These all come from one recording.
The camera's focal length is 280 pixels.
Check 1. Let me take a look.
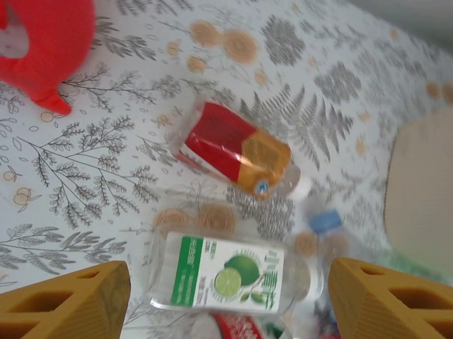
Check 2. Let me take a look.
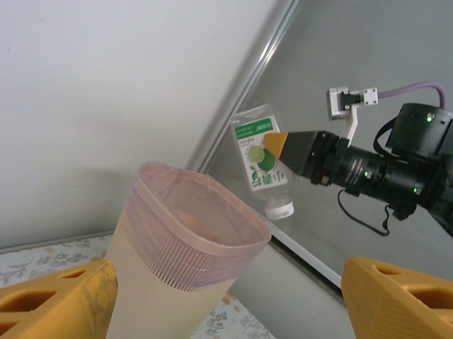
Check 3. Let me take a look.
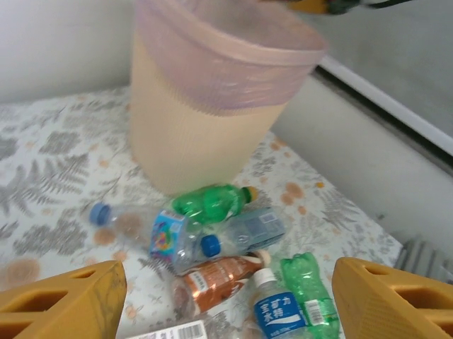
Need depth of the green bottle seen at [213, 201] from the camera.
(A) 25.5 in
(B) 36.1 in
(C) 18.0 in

(C)

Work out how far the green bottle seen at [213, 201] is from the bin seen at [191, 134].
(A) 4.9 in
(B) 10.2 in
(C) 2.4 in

(A)

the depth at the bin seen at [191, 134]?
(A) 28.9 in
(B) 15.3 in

(B)

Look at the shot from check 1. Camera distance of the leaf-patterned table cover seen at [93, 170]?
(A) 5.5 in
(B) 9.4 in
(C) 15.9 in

(B)

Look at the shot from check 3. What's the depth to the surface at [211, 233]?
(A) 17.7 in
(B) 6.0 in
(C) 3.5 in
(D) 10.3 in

(A)

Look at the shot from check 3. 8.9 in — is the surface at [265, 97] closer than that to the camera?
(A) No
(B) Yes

(A)

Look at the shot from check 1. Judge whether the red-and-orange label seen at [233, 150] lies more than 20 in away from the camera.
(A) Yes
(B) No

(B)

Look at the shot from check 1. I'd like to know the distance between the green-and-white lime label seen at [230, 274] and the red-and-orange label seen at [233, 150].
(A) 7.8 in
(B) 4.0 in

(B)

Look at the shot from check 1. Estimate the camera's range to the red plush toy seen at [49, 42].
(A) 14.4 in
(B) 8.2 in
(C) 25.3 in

(B)

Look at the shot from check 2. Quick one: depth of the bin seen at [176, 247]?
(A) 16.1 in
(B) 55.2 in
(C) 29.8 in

(A)

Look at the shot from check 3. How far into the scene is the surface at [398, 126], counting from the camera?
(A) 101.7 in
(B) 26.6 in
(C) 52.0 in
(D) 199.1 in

(B)

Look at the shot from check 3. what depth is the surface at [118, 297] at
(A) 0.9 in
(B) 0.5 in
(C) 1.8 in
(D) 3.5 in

(D)

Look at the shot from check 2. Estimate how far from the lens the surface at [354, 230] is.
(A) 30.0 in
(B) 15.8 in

(A)

